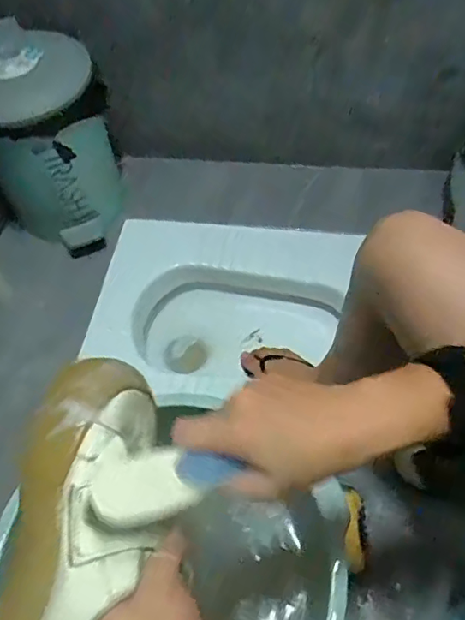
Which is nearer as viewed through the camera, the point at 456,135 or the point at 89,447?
the point at 89,447

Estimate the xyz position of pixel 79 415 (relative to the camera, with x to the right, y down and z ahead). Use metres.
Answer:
(-0.102, 0.071, 0.349)

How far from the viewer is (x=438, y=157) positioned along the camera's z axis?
120.3 centimetres

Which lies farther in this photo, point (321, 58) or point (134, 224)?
point (134, 224)

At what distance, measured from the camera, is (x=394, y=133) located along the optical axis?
1165 mm

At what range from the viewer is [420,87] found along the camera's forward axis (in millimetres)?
1002

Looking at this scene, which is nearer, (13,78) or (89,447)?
(89,447)

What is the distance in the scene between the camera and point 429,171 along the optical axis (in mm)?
1248

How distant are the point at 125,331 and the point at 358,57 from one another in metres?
0.688

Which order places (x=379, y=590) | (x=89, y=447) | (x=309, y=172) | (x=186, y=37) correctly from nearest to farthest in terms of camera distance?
1. (x=89, y=447)
2. (x=379, y=590)
3. (x=186, y=37)
4. (x=309, y=172)

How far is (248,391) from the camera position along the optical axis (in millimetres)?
338

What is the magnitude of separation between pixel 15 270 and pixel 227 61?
59.6 centimetres

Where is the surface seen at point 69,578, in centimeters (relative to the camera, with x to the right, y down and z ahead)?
(-9.0, 15.0, 29.1)

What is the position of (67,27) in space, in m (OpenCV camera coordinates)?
(-0.295, -0.505, 0.942)

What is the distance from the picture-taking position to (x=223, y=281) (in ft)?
3.575

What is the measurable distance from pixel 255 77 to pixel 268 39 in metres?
0.130

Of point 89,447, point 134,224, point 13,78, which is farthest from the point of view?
point 134,224

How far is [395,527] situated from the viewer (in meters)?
0.753

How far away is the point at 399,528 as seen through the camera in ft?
2.465

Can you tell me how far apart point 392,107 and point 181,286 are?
582 millimetres

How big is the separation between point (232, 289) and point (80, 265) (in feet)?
1.038

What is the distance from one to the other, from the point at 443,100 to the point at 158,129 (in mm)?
620

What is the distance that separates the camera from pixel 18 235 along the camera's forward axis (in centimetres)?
99.5
